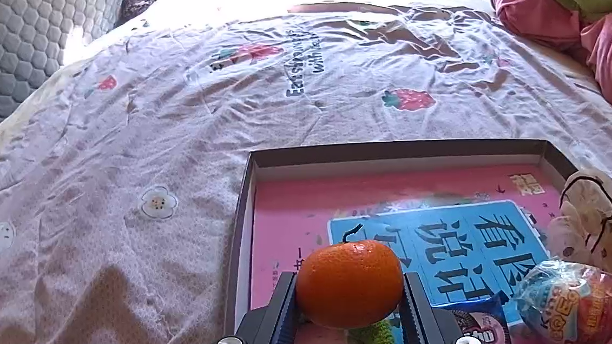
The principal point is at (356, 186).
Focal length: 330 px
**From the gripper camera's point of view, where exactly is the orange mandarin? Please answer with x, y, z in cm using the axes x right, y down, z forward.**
(-0.1, 2.7, 10.1)

